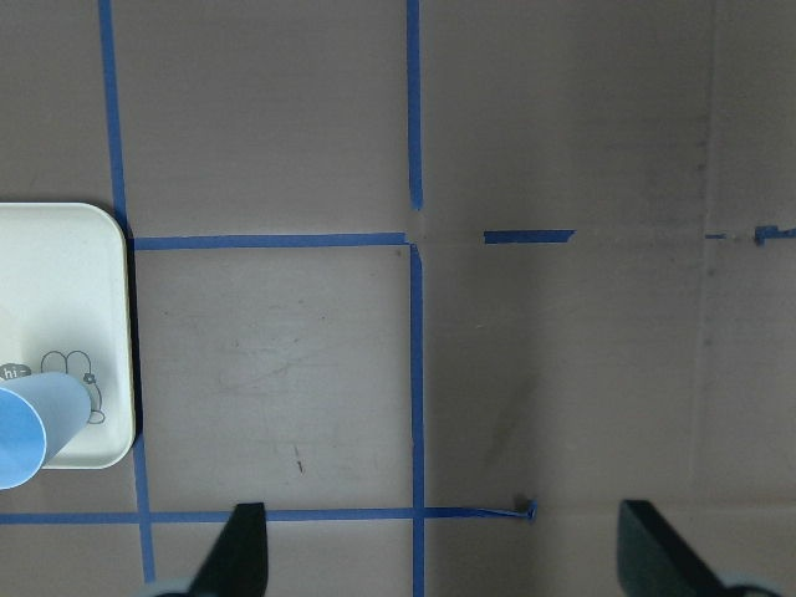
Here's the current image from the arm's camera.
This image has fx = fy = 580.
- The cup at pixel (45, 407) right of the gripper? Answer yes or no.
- no
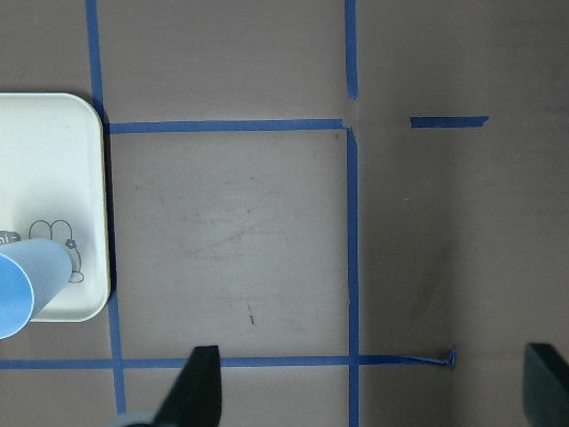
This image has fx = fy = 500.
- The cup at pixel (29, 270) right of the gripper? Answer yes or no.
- no
